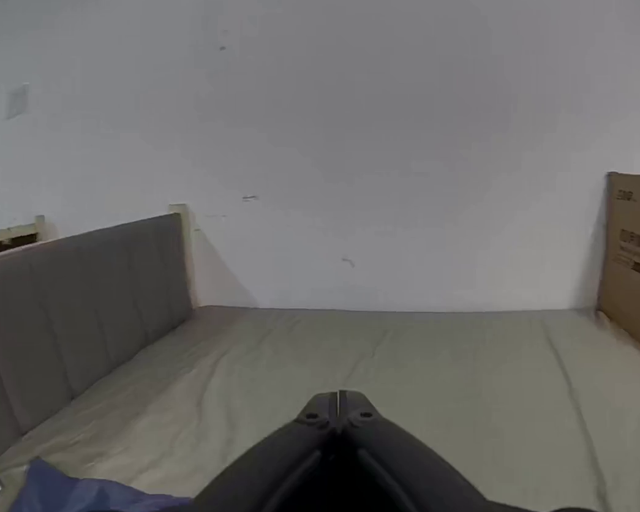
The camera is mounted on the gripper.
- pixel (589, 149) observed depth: 90.4 cm
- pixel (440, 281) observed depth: 110.9 cm
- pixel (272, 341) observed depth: 95.9 cm
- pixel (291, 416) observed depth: 62.9 cm
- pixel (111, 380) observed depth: 73.5 cm
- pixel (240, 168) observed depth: 115.4 cm
